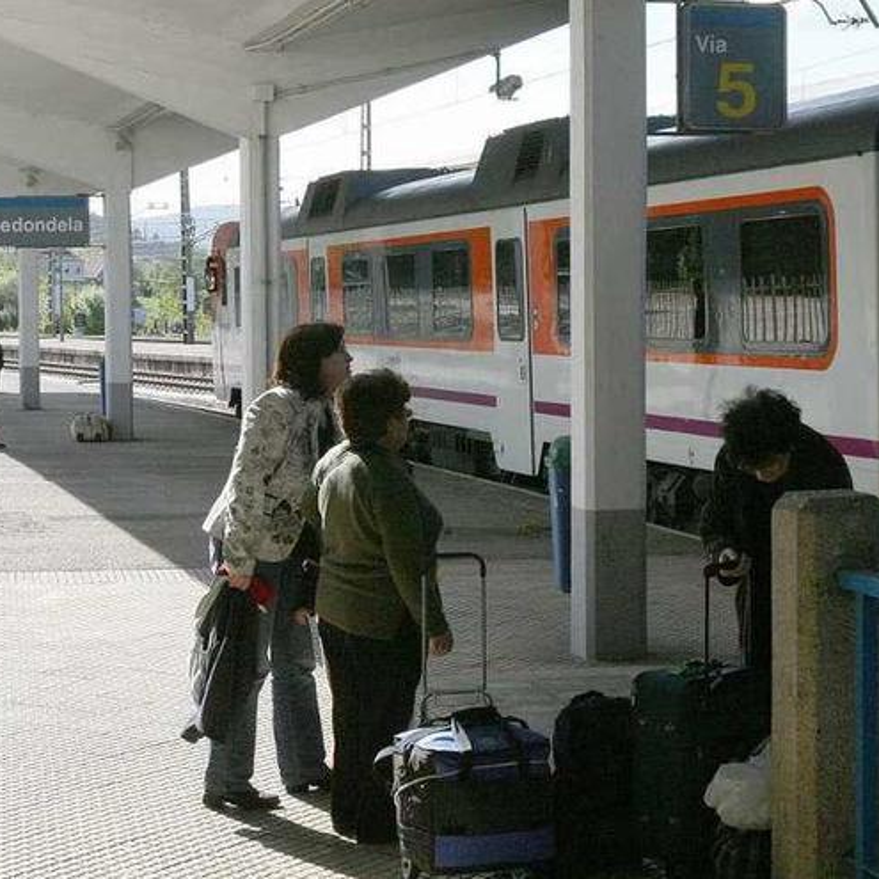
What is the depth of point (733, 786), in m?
5.867
